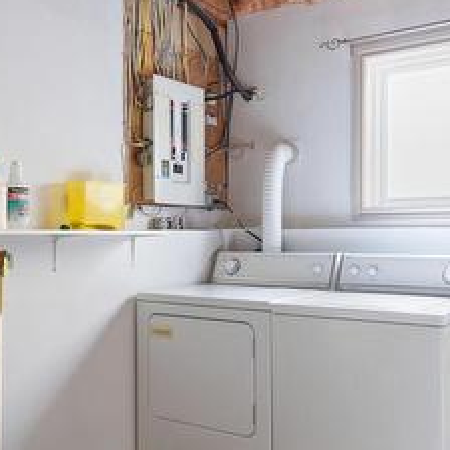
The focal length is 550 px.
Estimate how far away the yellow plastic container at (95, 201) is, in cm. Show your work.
Opposite edges: (64, 206), (126, 206)
Actual span ≈ 25.5 cm
Span in pixels = 126 − 64 = 62 px
Depth = focal length × actual span ÷ span in pixels = 550 × 25.5 ÷ 62 = 226.2 cm
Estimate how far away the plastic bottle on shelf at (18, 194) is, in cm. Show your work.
Opposite edges: (17, 160), (15, 229)
Actual span ≈ 24.9 cm
Span in pixels = √((17 − 15)² + (229 − 160)²) = 69 px
Depth = focal length × actual span ÷ span in pixels = 550 × 24.9 ÷ 69 = 198.5 cm
